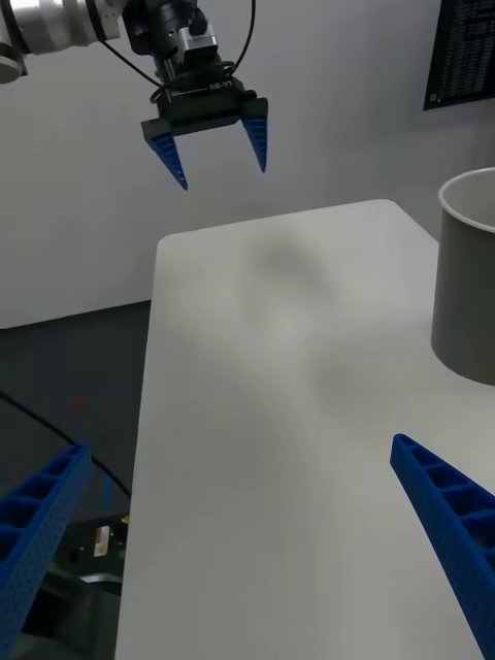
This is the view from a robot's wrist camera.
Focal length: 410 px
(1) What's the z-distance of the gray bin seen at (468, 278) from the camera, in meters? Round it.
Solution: 0.47 meters
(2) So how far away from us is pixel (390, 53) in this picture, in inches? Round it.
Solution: 63 inches
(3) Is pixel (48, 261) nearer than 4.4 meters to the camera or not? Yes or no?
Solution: yes
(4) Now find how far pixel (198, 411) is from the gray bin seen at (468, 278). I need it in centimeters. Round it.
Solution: 38 centimeters
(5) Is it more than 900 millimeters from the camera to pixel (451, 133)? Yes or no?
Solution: yes
